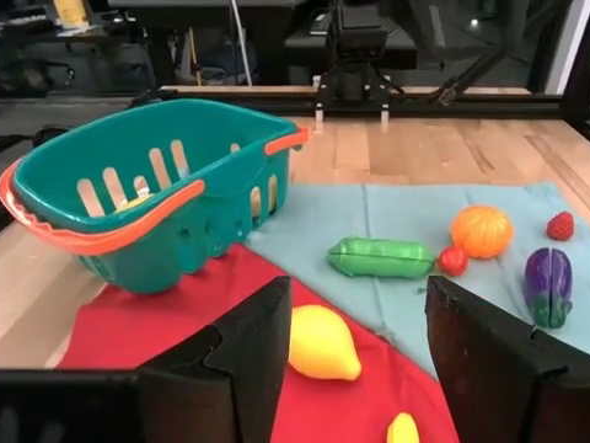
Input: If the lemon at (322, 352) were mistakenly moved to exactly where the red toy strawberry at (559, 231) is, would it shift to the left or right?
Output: right
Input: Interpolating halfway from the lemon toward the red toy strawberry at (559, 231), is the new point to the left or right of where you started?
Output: right
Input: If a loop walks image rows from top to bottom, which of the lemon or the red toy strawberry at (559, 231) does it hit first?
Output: the red toy strawberry
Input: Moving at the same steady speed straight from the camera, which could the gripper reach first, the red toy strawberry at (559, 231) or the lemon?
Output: the lemon
